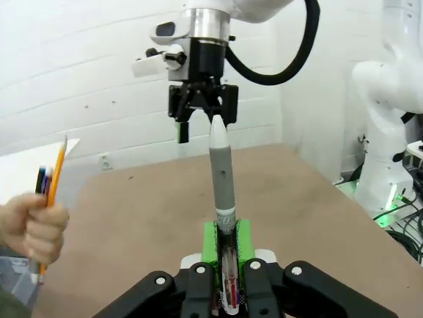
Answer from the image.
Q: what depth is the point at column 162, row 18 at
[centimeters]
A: Approximately 140.1 cm.
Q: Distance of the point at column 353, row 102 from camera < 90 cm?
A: no
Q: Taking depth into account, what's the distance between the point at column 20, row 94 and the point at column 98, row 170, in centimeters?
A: Roughly 76.6 cm in a straight line.
